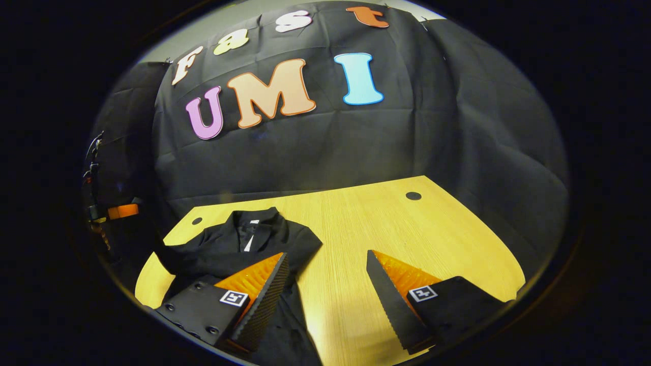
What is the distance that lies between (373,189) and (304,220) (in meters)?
0.28

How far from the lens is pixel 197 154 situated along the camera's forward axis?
0.70 metres

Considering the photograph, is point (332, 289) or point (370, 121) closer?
point (332, 289)

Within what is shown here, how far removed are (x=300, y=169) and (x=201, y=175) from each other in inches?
23.25

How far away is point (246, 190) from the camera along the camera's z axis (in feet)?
2.68

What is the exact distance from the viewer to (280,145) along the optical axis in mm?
689

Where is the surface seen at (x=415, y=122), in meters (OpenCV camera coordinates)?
(0.384, -0.357, 0.546)

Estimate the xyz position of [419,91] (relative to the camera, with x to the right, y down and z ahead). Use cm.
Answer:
(40.4, -50.6, 46.8)

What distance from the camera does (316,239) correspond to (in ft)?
1.31

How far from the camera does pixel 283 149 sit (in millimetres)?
699

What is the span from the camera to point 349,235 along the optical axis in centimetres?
40.1

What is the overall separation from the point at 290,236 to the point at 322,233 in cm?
8.5

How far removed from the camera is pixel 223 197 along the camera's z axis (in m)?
0.84

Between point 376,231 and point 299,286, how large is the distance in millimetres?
236

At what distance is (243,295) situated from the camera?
70 millimetres

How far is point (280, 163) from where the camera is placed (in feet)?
2.41

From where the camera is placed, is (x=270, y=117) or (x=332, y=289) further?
(x=270, y=117)

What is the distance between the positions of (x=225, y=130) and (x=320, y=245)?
0.73 meters

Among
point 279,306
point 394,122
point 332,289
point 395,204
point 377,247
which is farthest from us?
point 394,122

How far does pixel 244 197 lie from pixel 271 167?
0.26 metres

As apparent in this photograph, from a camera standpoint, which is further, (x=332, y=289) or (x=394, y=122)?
(x=394, y=122)

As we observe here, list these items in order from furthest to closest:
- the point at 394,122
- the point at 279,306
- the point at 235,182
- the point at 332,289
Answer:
the point at 235,182, the point at 394,122, the point at 332,289, the point at 279,306

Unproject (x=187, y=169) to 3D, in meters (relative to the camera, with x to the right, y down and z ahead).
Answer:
(-0.797, -0.197, 0.739)
